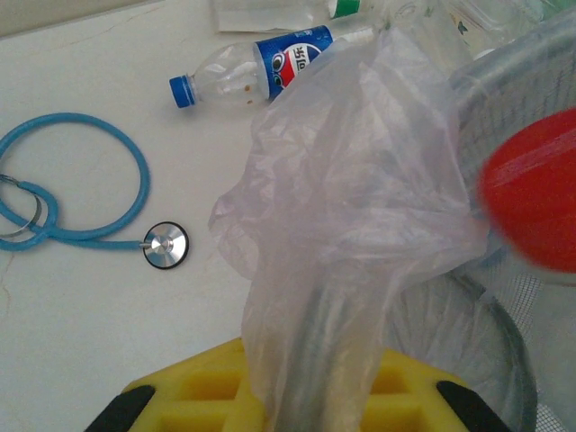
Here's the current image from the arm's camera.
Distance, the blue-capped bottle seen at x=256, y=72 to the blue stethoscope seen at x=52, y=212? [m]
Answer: 0.241 m
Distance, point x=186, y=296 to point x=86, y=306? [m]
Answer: 0.091 m
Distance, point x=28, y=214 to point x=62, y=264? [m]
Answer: 0.063 m
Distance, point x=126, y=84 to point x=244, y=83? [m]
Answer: 0.147 m
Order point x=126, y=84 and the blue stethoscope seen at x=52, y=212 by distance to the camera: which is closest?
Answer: the blue stethoscope seen at x=52, y=212
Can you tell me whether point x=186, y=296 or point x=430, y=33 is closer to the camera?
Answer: point x=186, y=296
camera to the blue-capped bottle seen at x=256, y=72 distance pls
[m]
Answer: 0.351 m
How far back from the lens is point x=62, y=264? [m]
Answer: 0.334 m
